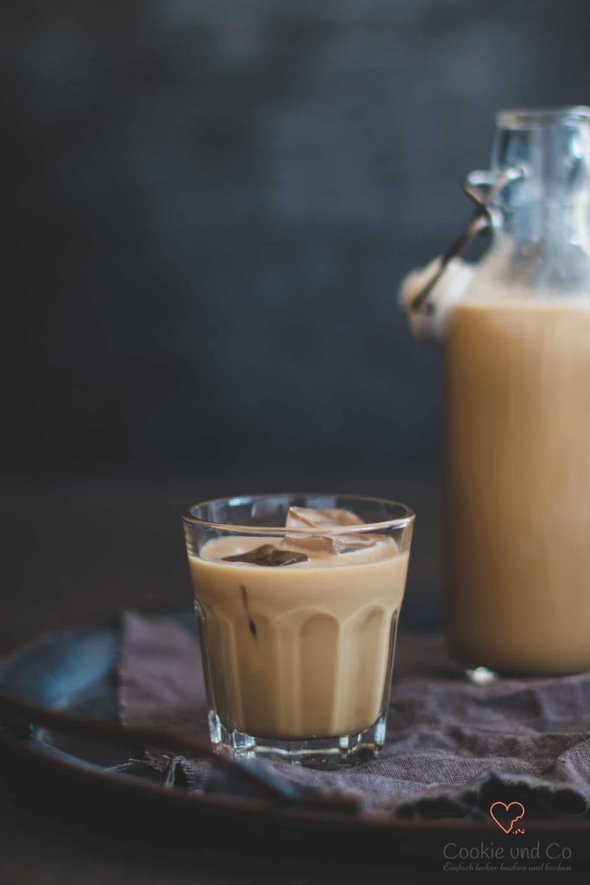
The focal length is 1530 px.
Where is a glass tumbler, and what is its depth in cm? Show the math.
Pixel: (298, 624)
Edges: (293, 494), (303, 762)
Span in pixels = sqrt((303 - 293)^2 + (762 - 494)^2) = 268 px
Actual span: about 9.4 cm
Depth = focal length * actual span / span in pixels = 1530 * 9.4 / 268 = 53.7 cm
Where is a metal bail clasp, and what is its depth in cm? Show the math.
Pixel: (474, 225)
Edges: (416, 311), (513, 167)
Span in pixels = sqrt((513 - 416)^2 + (311 - 167)^2) = 174 px
Actual span: about 7.4 cm
Depth = focal length * actual span / span in pixels = 1530 * 7.4 / 174 = 65.1 cm
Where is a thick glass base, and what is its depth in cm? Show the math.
Pixel: (301, 749)
Edges: (212, 743), (382, 749)
Span in pixels = sqrt((382 - 212)^2 + (749 - 743)^2) = 170 px
Actual span: about 6.0 cm
Depth = focal length * actual span / span in pixels = 1530 * 6.0 / 170 = 54.0 cm
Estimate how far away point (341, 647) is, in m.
0.540
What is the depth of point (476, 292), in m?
0.646
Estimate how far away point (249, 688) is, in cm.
54.1
